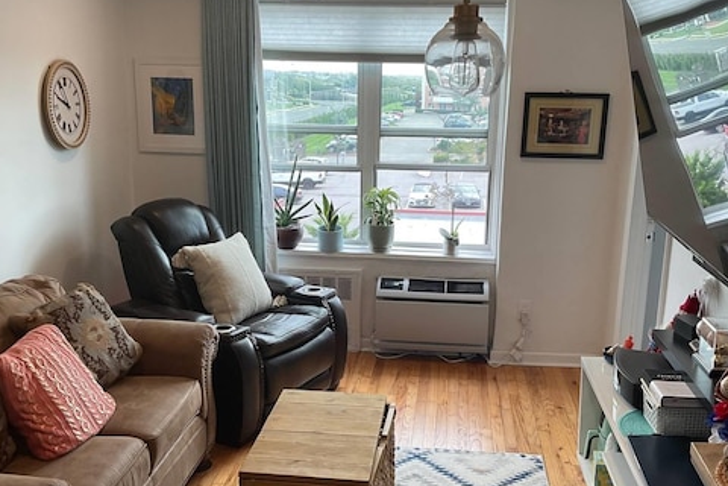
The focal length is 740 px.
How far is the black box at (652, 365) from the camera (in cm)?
263.3
